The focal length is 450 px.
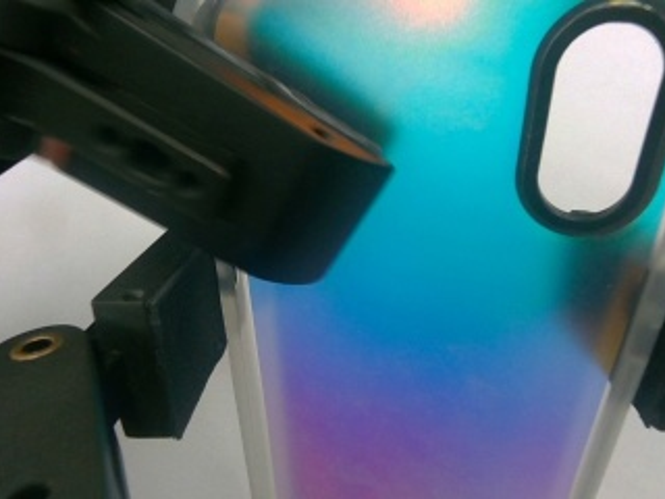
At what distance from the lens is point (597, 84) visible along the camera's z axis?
0.873 feet

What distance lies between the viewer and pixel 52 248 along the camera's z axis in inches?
12.53

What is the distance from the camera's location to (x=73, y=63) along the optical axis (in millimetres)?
55

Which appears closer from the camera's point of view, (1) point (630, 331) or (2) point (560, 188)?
(1) point (630, 331)

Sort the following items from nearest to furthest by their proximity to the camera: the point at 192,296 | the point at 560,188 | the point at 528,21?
the point at 528,21, the point at 192,296, the point at 560,188

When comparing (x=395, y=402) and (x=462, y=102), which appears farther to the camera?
(x=395, y=402)

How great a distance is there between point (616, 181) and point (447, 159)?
0.203 meters

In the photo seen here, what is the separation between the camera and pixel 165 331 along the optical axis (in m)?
0.075

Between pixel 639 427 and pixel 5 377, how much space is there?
0.193 metres

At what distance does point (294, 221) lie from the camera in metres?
0.064

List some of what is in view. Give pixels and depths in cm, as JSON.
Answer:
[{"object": "case", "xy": [466, 312], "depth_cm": 8.0}]

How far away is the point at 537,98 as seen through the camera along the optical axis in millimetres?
63

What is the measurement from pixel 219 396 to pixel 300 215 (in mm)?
178

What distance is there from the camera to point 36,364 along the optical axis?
2.69 inches

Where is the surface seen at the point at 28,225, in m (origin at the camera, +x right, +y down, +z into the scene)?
(-0.218, -0.017, 0.340)

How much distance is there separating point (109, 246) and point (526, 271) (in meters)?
0.289

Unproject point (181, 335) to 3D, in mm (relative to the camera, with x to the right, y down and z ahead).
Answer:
(-26, 15, 80)

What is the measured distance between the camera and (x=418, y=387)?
3.43 inches
